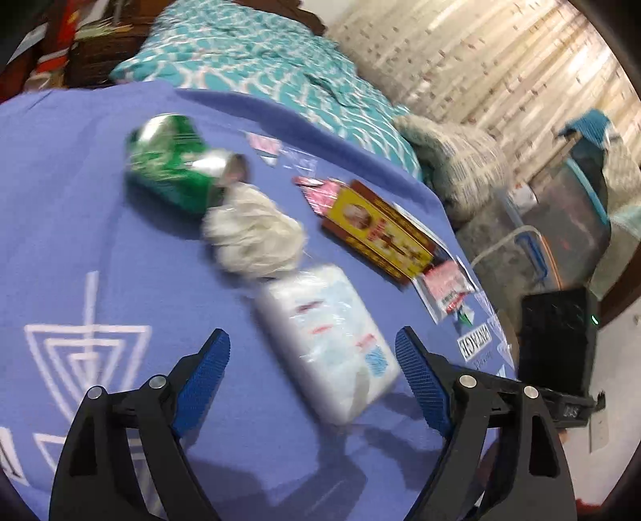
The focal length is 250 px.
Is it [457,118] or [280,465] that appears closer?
[280,465]

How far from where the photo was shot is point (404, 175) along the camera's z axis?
19.25 inches

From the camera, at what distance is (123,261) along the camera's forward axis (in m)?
0.123

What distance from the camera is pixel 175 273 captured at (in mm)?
142

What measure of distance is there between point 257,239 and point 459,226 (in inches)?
31.70

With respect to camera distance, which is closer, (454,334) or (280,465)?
(280,465)

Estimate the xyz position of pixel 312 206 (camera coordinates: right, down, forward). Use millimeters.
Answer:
(-2, -70, 274)

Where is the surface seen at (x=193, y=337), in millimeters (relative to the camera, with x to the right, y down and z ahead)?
(-71, 40, 129)

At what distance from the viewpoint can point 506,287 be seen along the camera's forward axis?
592 millimetres

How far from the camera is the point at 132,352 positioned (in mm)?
102

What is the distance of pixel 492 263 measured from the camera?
2.049ft

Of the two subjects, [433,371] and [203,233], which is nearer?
[433,371]

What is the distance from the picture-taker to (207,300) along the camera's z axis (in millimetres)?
146

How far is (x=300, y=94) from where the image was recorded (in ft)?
1.956

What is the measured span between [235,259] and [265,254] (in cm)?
2.0

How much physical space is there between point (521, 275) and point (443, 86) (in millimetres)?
1274

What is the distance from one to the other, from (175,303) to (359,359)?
116mm
